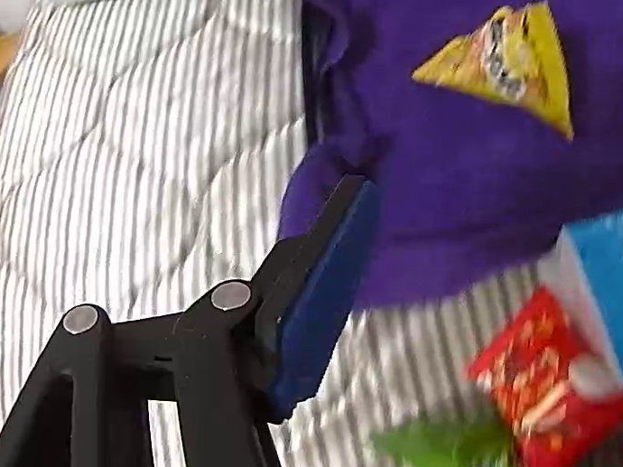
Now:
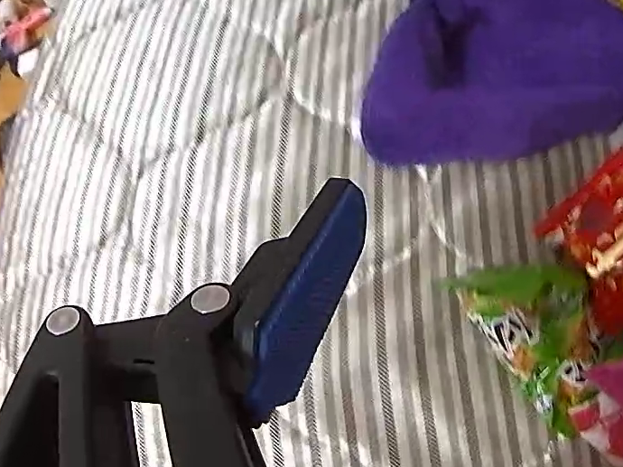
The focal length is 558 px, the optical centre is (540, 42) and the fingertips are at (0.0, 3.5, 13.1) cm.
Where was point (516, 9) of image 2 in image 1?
[424, 132]
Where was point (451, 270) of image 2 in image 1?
[387, 419]
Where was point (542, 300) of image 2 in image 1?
out of view
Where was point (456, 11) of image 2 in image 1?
[360, 145]
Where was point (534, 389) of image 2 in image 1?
out of view
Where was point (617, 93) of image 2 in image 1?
[538, 221]
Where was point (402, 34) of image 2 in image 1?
[306, 179]
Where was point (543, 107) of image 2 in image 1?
[460, 245]
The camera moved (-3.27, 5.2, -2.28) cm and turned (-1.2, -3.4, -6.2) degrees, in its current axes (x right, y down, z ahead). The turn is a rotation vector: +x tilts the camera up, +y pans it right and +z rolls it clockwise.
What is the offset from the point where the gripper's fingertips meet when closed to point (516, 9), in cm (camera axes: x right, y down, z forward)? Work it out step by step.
In image 1: (424, 132)
Lens distortion: small
Corrected for the turn = (424, 132) rotated by (1.2, 3.4, 6.2) degrees = (450, 108)
Shift in y = 108 - 9 = 99 px
Pixels from centre = 108 - 42 = 66 px
Depth = (focal length * move down - pixels from centre * move ahead) / shift = (558 * 5.2 - 66 * (-2.28)) / 99 = (2901.6 - (-150.48)) / 99 = 3052.08 / 99 = 30.8 cm
Right of the camera = (x - centre x) * depth / focal length = (516 - 540) * 30.8 / 558 = -1.3 cm
Down from the camera = (y - centre y) * depth / focal length = (9 - 42) * 30.8 / 558 = -1.8 cm
Offset = (right, down, depth) - fingertips = (-1.3, -1.8, 30.8) - (0.0, 3.5, 13.1) = (-1.3, -5.3, 17.7) cm
Is that point where the fingertips would close? no
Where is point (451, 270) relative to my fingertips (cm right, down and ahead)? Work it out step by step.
In image 1: (387, 419)
Lens distortion: too large to triangulate
Depth: about 22.3 cm
Right of the camera: about -3.8 cm
Down from the camera: about 9.8 cm
Offset = (right, down, depth) - fingertips = (-3.8, 9.8, 22.3) - (0.0, 3.5, 13.1) = (-3.8, 6.3, 9.2) cm
Is that point where the fingertips would close? no
